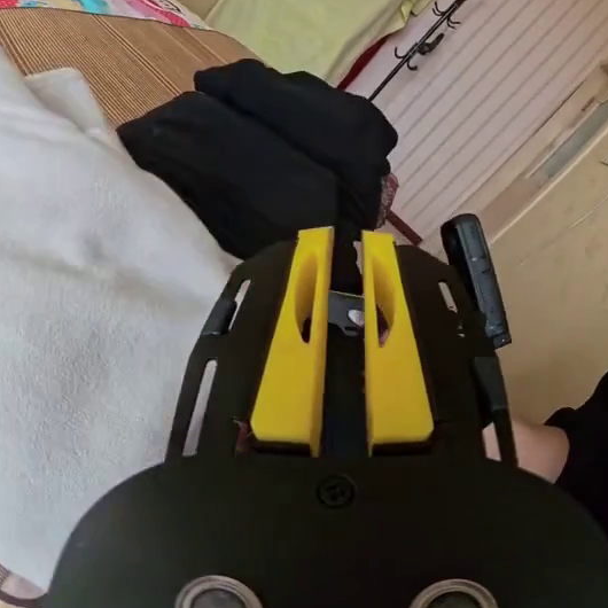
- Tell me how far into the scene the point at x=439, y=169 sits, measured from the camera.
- 1.91 m
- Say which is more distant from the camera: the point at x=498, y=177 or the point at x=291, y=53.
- the point at x=498, y=177
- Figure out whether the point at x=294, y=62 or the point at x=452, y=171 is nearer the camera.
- the point at x=294, y=62
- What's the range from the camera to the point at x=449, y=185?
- 1.94 m
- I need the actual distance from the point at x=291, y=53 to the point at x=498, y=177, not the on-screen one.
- 1.58 m
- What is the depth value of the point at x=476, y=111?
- 1.65 m
